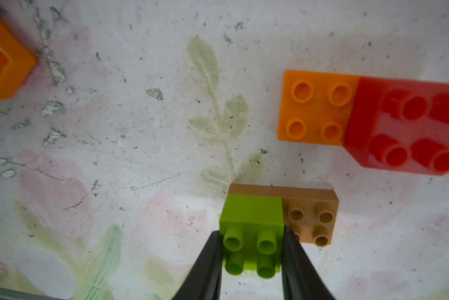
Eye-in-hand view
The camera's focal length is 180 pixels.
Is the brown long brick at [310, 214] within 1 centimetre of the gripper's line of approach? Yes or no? No
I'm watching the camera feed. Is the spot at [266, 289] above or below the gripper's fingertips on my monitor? Below
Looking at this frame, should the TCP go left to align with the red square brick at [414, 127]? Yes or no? No
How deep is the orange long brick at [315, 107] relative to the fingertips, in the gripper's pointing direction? Roughly 1.6 centimetres
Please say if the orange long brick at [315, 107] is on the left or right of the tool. Right
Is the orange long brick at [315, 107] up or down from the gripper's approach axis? Up
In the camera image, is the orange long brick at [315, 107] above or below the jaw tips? Above
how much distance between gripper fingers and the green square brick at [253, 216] Roughly 1.6 centimetres
